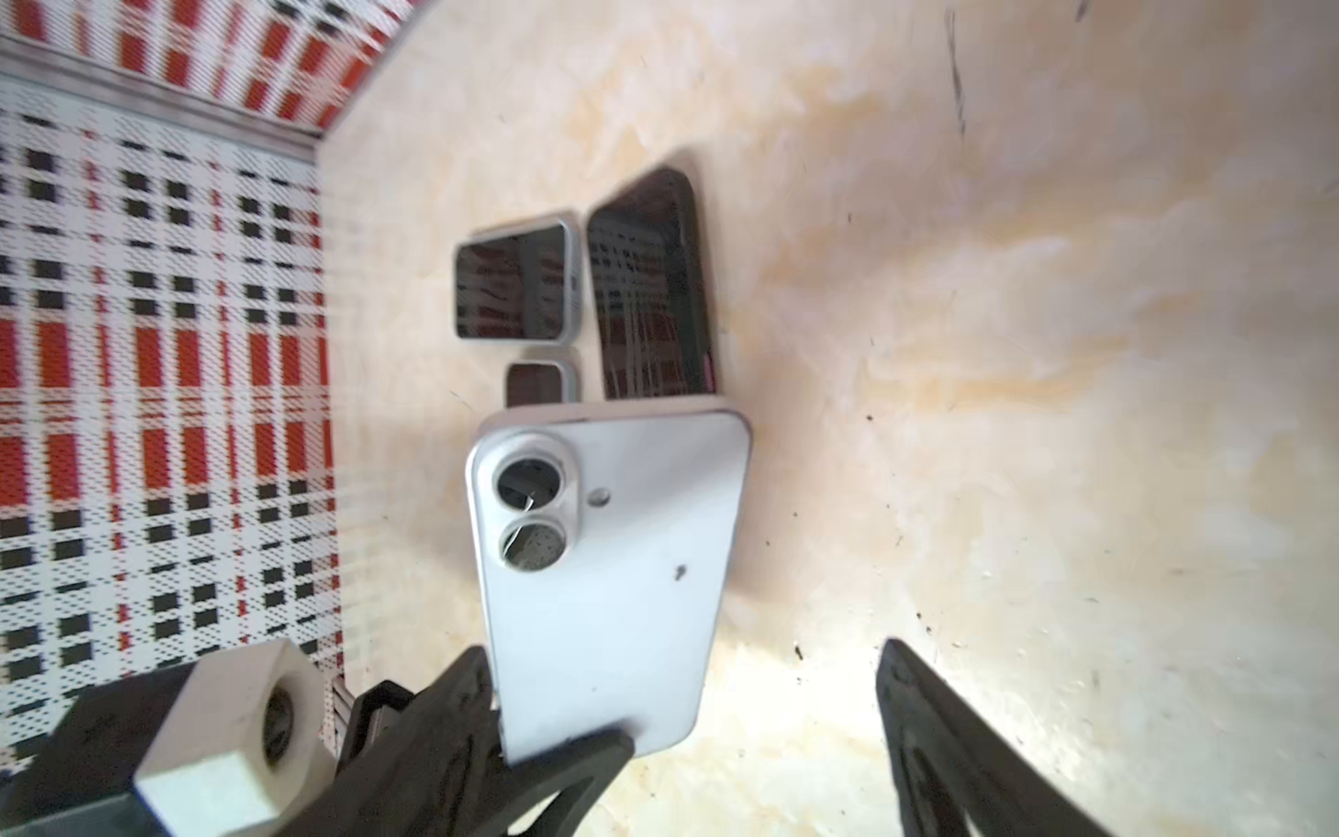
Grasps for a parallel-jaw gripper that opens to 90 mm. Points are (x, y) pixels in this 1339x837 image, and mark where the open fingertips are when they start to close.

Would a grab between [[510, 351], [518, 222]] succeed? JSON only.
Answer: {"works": true}

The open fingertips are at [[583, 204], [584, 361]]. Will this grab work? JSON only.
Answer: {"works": false, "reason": "slips"}

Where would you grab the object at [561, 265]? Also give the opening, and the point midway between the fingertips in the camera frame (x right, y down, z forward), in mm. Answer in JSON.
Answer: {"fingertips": [[513, 354], [516, 220]], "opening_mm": 90, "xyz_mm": [-120, -83, 343]}

